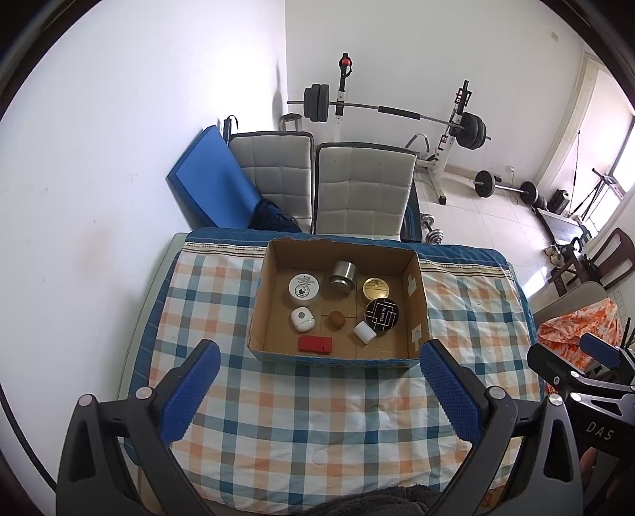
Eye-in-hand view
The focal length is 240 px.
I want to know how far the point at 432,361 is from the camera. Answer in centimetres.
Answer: 9.6 cm
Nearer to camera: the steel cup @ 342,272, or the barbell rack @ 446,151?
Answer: the steel cup
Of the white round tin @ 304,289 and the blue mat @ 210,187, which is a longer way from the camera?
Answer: the blue mat
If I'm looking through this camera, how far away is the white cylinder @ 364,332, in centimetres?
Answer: 49.9 cm
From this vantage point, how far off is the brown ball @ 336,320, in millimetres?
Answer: 526 mm
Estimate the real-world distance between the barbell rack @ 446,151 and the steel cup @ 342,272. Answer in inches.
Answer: 77.7 in
